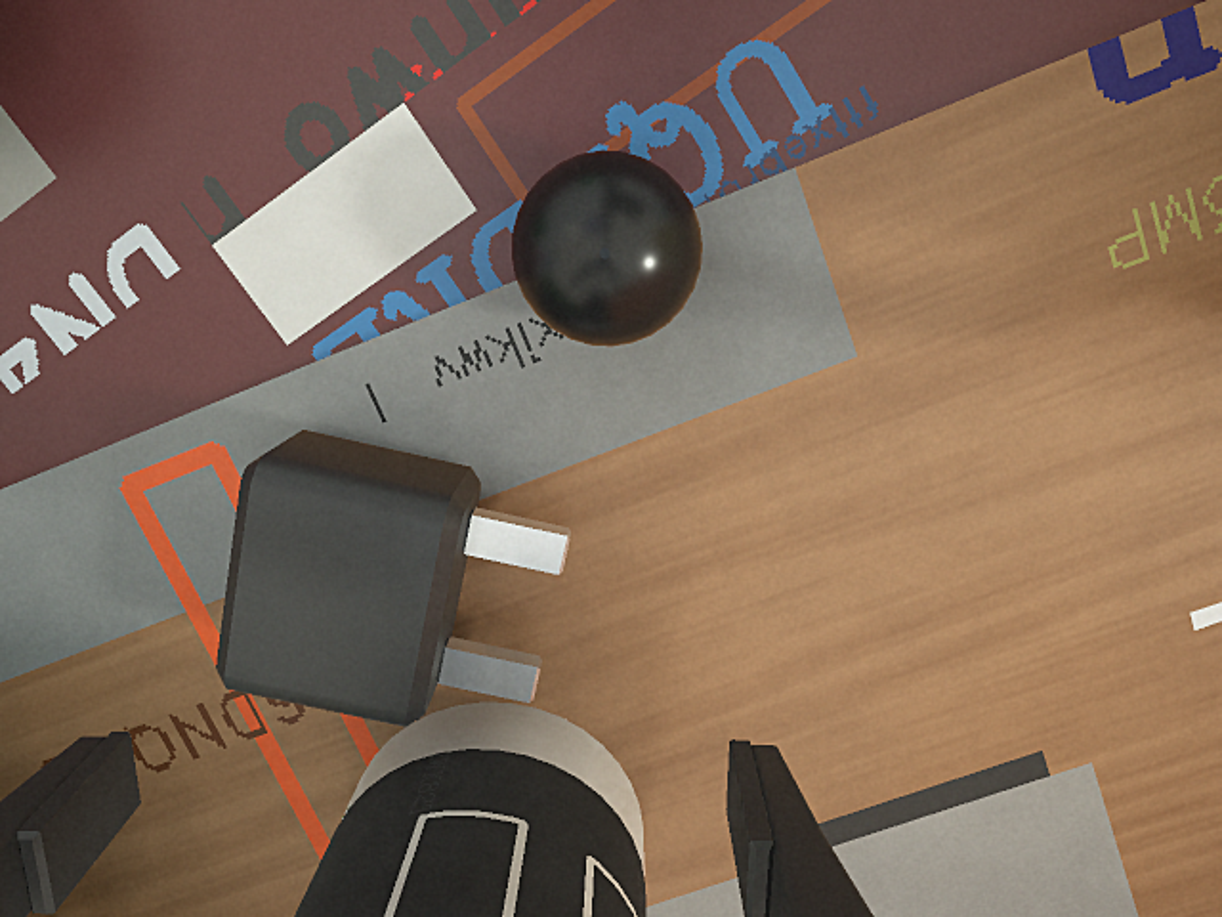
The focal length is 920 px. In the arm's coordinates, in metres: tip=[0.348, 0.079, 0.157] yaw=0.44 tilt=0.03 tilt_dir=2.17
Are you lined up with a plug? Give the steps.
Plug: pixel (367, 579)
Spot straight below the gripper: (506, 561)
Error right in the picture ≈ -0.016 m
Error up in the picture ≈ 0.006 m
Picture right, in the arm's axes = (cos(yaw), sin(yaw)) = (cos(0.44), sin(0.44)) = (0.905, 0.426)
Picture up, in the arm's axes = (-sin(yaw), cos(yaw)) = (-0.426, 0.905)
Move = error right * picture right + error up * picture up = -0.016 * (0.905, 0.426) + 0.006 * (-0.426, 0.905) = (-0.017, -0.001) m
New position = tip + move = (0.348, 0.079) + (-0.017, -0.001) = (0.331, 0.078) m
Distance to move = sqrt((-0.017)^2 + (-0.001)^2) = 0.017 m
Lined up (within 0.02 m)? 0.017 < 0.02, so yes
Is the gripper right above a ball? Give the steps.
Ball: pixel (606, 249)
Spot straight below the gripper: (506, 561)
Error right in the picture ≈ 0.018 m
Error up in the picture ≈ 0.051 m
Picture right, in the arm's axes = (cos(yaw), sin(yaw)) = (cos(0.44), sin(0.44)) = (0.905, 0.426)
Picture up, in the arm's axes = (-sin(yaw), cos(yaw)) = (-0.426, 0.905)
Move = error right * picture right + error up * picture up = 0.018 * (0.905, 0.426) + 0.051 * (-0.426, 0.905) = (-0.005, 0.054) m
New position = tip + move = (0.348, 0.079) + (-0.005, 0.054) = (0.343, 0.133) m
Distance to move = sqrt((-0.005)^2 + 0.054^2) = 0.054 m
Lined up (within 0.02 m)? 0.054 >= 0.02, so no
